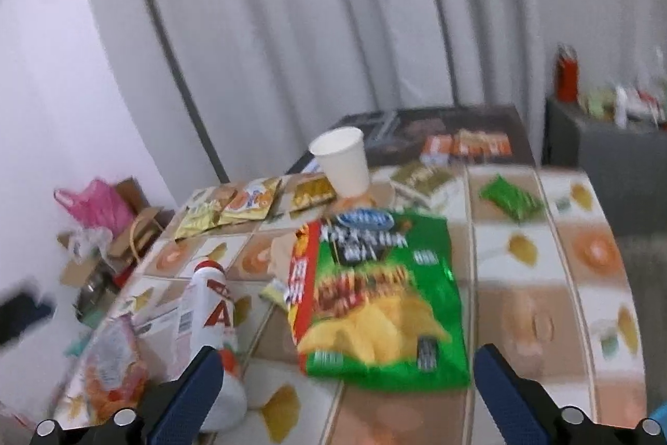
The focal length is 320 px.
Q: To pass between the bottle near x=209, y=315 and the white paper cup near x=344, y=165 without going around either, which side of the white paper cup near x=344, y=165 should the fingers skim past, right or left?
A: left
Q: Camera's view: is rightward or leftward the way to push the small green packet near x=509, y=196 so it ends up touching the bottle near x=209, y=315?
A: leftward
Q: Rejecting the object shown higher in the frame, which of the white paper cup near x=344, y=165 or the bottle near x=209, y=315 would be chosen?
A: the bottle
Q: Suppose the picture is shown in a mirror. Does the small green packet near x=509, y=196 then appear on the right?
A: no
